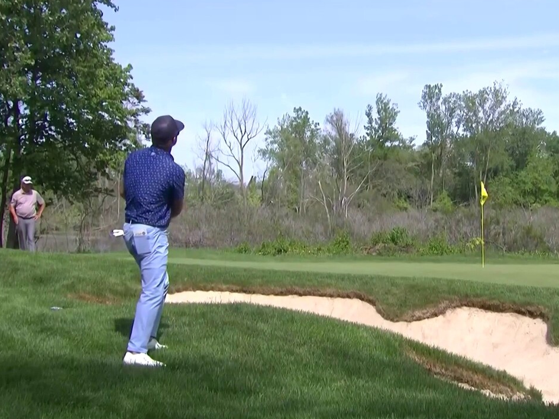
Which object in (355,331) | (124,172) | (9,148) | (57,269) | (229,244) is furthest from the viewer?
(229,244)

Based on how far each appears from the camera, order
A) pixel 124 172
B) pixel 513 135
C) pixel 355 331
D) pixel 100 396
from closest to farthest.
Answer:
1. pixel 100 396
2. pixel 124 172
3. pixel 355 331
4. pixel 513 135

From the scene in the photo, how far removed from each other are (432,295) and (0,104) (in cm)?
2184

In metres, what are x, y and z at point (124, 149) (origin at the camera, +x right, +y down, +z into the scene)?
(-6.03, -2.33, 29.41)

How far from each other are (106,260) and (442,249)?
601 inches

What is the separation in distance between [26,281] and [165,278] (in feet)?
19.6

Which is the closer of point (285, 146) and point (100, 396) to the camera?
point (100, 396)

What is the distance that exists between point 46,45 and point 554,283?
20.7 meters

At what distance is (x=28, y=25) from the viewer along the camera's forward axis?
27.2 meters

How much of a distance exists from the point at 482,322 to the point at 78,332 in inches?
235

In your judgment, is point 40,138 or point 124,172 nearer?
point 124,172

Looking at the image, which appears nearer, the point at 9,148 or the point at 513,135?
the point at 9,148

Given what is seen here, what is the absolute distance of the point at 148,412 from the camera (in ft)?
14.5

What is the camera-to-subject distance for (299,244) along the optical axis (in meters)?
28.1

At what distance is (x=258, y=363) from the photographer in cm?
585

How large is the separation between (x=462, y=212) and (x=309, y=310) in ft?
60.1

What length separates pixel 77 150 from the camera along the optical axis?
28.6 m

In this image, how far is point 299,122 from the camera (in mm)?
71902

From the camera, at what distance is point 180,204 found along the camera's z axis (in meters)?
5.93

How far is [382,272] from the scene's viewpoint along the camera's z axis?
14850mm

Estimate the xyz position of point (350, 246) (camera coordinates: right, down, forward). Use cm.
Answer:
(263, 136, 2774)

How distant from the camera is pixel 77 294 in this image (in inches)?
432

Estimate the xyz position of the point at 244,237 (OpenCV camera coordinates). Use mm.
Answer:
(-1516, 1210, 32742)
